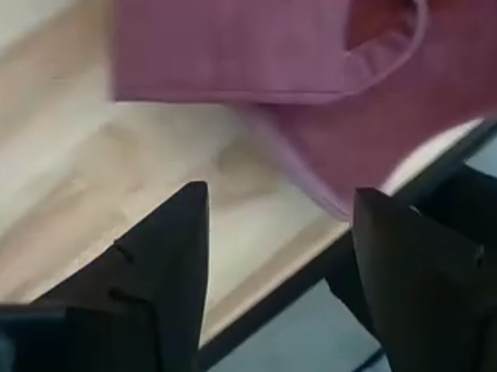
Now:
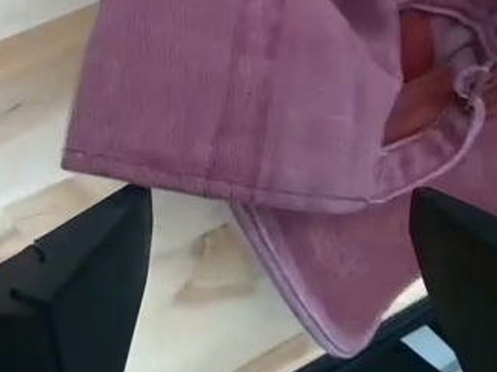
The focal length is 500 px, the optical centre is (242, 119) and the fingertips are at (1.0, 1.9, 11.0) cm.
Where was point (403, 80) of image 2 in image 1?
out of view
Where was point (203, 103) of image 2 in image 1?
[196, 39]
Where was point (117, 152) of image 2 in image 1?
[148, 83]
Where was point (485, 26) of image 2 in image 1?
out of view
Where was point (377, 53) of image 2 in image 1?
out of view
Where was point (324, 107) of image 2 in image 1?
[290, 27]
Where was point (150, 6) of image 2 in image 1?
out of view
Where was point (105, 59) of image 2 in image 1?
[127, 18]
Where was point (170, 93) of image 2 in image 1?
[176, 35]
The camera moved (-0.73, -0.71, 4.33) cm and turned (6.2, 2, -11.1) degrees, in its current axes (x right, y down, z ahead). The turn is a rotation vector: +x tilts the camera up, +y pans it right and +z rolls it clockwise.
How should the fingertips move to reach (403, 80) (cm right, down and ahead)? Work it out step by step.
Same point in image 1: out of view, so can't triangulate
Estimated depth: about 17.1 cm
Right of the camera = (x - centre x) * depth / focal length = (403 - 242) * 17.1 / 500 = 5.5 cm
Down from the camera = (y - centre y) * depth / focal length = (80 - 119) * 17.1 / 500 = -1.3 cm
From the fingertips = (right, down, depth) - fingertips = (5.5, -1.3, 17.1) - (1.0, 1.9, 11.0) = (4.5, -3.2, 6.1) cm
Is that point where the fingertips would close? no
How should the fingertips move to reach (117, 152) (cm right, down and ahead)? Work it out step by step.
Same point in image 1: (148, 83)
Lens distortion: small
With the camera's turn undone = (148, 83) rotated by (-6.2, -2, 11.1) degrees = (134, 118)
Shift in y = 118 - 152 = -34 px
Pixels from centre = 118 - 119 = -1 px
Depth = (focal length * move down - pixels from centre * move ahead) / shift = (500 * (-0.71) - (-1) * 4.33) / (-34) = (-355 - (-4.33)) / (-34) = -350.67 / (-34) = 10.3 cm
Right of the camera = (x - centre x) * depth / focal length = (117 - 242) * 10.3 / 500 = -2.6 cm
Down from the camera = (y - centre y) * depth / focal length = (152 - 119) * 10.3 / 500 = 0.7 cm
From the fingertips = (right, down, depth) - fingertips = (-2.6, 0.7, 10.3) - (1.0, 1.9, 11.0) = (-3.6, -1.2, -0.7) cm
Is that point where the fingertips would close? maybe
